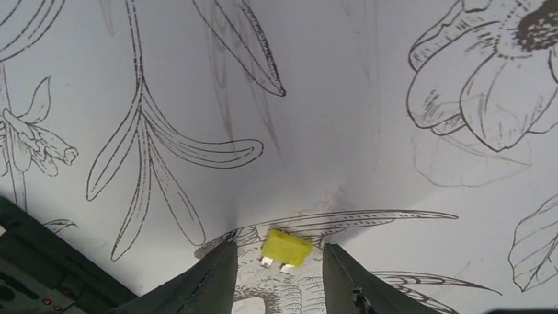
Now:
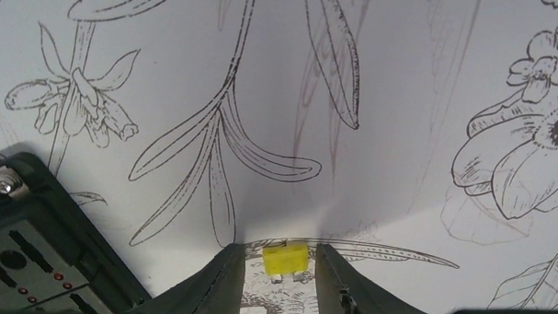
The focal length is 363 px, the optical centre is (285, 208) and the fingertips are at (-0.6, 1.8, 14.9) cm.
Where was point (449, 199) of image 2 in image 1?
[418, 145]
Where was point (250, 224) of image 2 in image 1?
[214, 217]
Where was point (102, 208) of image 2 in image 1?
[76, 231]
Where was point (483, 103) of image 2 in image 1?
[419, 28]
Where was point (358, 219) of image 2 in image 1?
[322, 189]
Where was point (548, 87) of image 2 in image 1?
out of view
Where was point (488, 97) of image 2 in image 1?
[421, 20]
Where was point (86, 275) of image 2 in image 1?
[70, 295]
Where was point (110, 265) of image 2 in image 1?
[96, 282]
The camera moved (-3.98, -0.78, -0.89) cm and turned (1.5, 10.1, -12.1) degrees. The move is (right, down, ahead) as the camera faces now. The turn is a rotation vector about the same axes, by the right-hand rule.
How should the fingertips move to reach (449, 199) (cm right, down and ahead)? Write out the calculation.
Match in image 1: (418, 145)
Lens distortion: small
Without the rotation = (418, 145) rotated by (-1.5, -10.1, 12.1) degrees = (358, 179)
Shift in x = 358 - 449 = -91 px
Pixels from centre = 358 - 285 = 73 px
Depth = (focal length × move right - pixels from centre × move ahead) / shift = (363 × (-3.98) - 73 × (-0.89)) / (-91) = (-1444.74 - (-64.97)) / (-91) = -1379.77 / (-91) = 15.2 cm
Right of the camera = (x - centre x) × depth / focal length = (449 - 285) × 15.2 / 363 = 6.9 cm
Down from the camera = (y - centre y) × depth / focal length = (199 - 208) × 15.2 / 363 = -0.4 cm
From the fingertips = (right, down, depth) - fingertips = (6.9, -0.4, 15.2) - (-0.6, 1.8, 14.9) = (7.5, -2.2, 0.3) cm
Would closing now pinch that exact spot? no
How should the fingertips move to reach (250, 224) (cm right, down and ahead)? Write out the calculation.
Match in image 1: (214, 217)
Lens distortion: small
Without the rotation = (214, 217) rotated by (-1.5, -10.1, 12.1) degrees = (144, 204)
Shift in x = 144 - 250 = -106 px
Pixels from centre = 144 - 285 = -141 px
Depth = (focal length × move right - pixels from centre × move ahead) / shift = (363 × (-3.98) - (-141) × (-0.89)) / (-106) = (-1444.74 - 125.49) / (-106) = -1570.23 / (-106) = 14.8 cm
Right of the camera = (x - centre x) × depth / focal length = (250 - 285) × 14.8 / 363 = -1.4 cm
Down from the camera = (y - centre y) × depth / focal length = (224 - 208) × 14.8 / 363 = 0.7 cm
From the fingertips = (right, down, depth) - fingertips = (-1.4, 0.7, 14.8) - (-0.6, 1.8, 14.9) = (-0.8, -1.1, -0.1) cm
Would closing now pinch that exact spot? maybe
